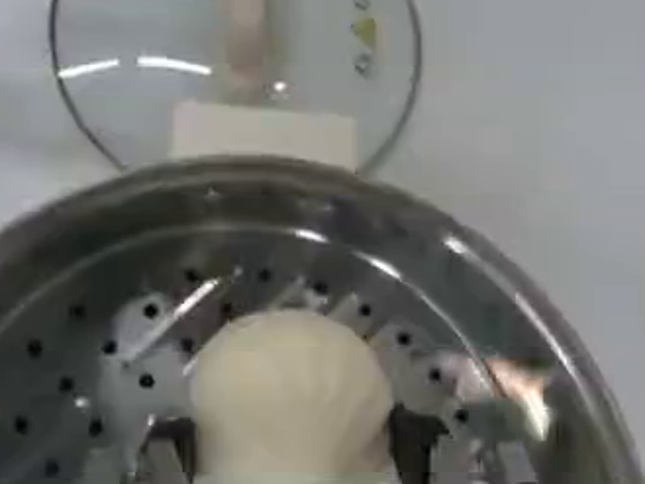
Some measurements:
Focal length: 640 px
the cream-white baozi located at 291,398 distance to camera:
7.3 in
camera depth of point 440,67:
20.6 in
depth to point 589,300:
19.6 in
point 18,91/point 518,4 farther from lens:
Point 518,4
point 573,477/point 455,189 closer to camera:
Point 573,477
